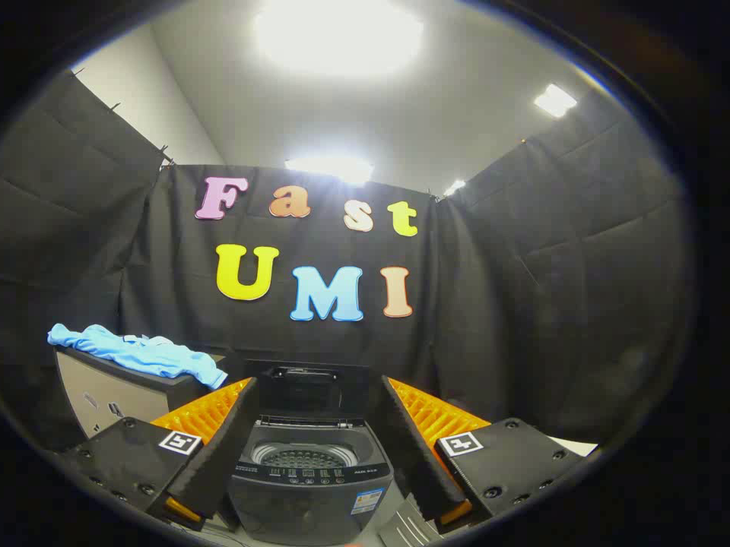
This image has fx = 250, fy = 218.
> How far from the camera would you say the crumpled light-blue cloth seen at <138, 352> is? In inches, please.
12.3 inches
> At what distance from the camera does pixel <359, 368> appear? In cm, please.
64.9 centimeters
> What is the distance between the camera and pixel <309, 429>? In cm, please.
54.2 centimeters
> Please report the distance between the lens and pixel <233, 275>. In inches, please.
42.8 inches
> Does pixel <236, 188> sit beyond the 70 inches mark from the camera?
no
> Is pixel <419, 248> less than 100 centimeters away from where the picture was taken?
no
